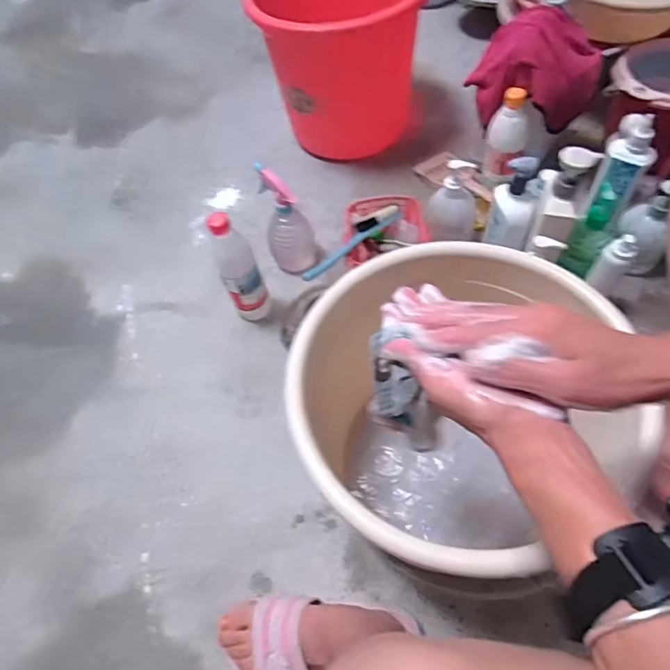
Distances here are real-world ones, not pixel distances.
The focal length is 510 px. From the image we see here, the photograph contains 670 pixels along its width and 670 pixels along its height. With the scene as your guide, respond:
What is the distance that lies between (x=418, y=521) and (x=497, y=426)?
14.02 inches

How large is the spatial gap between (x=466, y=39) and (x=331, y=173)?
1.851ft

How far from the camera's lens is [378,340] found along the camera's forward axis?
0.40 m

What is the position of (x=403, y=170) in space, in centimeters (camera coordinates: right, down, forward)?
(14.3, -34.3, 106.5)

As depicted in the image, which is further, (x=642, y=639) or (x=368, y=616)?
(x=368, y=616)

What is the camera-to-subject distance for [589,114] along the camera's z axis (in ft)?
3.41

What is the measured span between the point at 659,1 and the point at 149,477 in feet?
4.12

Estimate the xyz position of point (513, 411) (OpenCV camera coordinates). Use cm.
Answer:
(10.9, 4.6, 31.1)

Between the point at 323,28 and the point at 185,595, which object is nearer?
the point at 185,595

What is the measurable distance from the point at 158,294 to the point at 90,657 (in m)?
0.58

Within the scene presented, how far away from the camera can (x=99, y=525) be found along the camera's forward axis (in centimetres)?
72.5

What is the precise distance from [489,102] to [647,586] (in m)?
0.85

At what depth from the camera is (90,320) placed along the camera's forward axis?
93.8 cm

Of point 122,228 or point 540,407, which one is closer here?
point 540,407

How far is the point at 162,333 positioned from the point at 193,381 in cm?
12.2

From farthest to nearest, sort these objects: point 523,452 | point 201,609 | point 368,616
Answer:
point 201,609
point 368,616
point 523,452

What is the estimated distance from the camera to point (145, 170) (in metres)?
1.16

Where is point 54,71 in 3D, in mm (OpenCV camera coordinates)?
(-851, -800, 1547)

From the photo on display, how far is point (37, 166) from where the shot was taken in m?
1.20

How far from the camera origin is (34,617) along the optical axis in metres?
0.67

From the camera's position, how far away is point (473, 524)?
2.013 ft

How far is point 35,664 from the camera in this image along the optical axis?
0.64 meters

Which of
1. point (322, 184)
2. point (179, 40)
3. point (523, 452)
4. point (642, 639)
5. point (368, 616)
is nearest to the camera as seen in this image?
point (642, 639)
